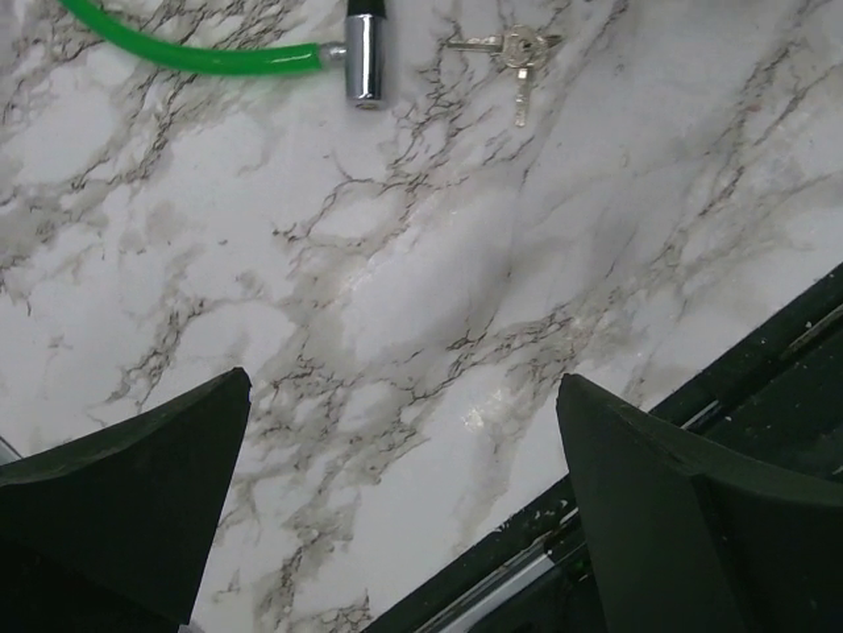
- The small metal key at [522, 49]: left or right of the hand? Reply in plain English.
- With respect to the fingers, the small metal key at [522, 49] is located on the right.
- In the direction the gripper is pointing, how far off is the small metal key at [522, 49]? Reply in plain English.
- The forward distance from the fingertips along the gripper's pointing direction to the small metal key at [522, 49] is 0.19 m.
